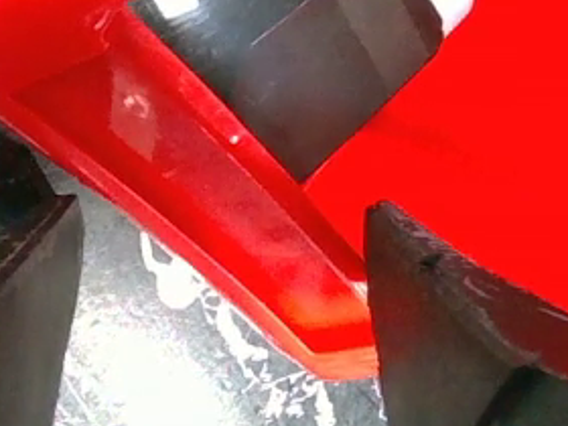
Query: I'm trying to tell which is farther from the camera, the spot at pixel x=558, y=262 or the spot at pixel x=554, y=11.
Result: spot at pixel x=554, y=11
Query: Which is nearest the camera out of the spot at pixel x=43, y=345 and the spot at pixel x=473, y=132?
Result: spot at pixel x=43, y=345
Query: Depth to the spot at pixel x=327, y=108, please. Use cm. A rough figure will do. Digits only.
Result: 18
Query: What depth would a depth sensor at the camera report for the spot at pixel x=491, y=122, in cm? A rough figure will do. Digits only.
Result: 18
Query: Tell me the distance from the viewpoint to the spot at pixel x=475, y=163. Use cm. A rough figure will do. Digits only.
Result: 18
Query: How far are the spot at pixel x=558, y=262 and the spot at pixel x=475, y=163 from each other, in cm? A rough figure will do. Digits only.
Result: 3
